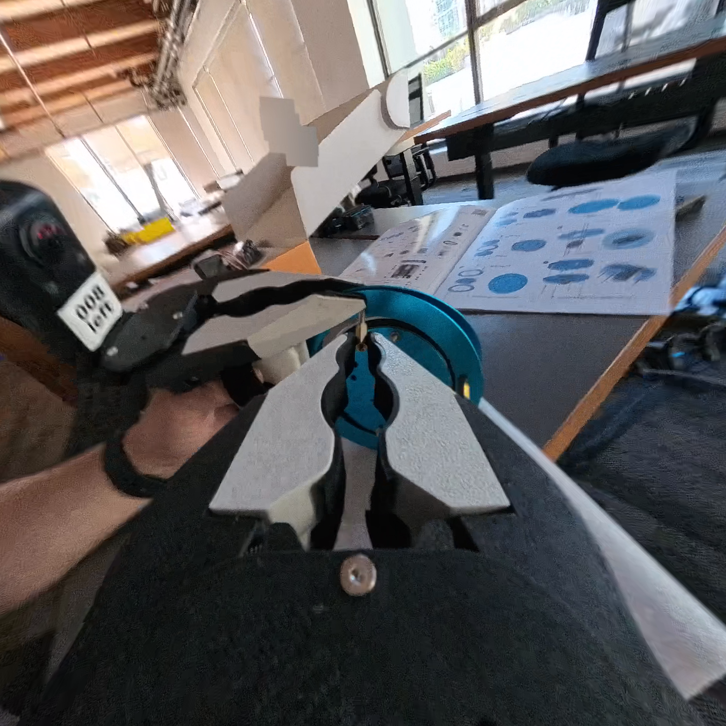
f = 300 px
distance from camera to the point at (185,502)?
Answer:
around 0.07 metres
Give me the direct distance from the point at (448,125) to the point at (127,236).
Answer:
around 3.13 metres
Tell me how far into the scene the point at (725,345) sits, measured from the camera.
Answer:
around 0.97 metres
